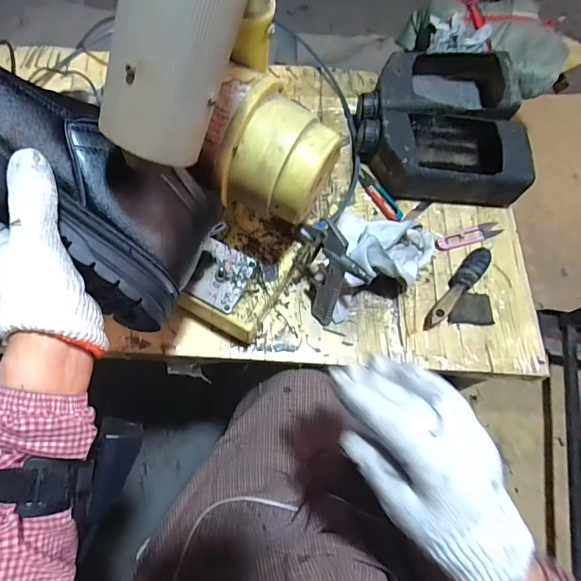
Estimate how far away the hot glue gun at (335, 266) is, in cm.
47.7
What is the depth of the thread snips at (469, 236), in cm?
56.2
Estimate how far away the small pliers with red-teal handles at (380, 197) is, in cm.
57.3
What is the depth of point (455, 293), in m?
0.508
